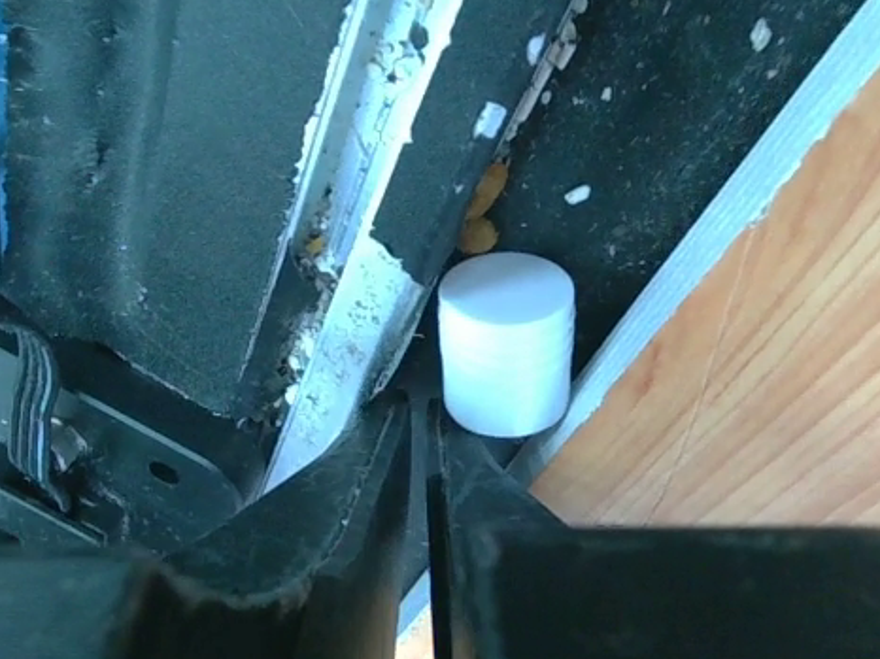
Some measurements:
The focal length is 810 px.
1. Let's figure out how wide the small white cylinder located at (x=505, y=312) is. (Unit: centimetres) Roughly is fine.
2 centimetres
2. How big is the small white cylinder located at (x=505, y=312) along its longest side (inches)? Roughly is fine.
1 inch
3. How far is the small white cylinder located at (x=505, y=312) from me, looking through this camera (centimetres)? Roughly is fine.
11 centimetres
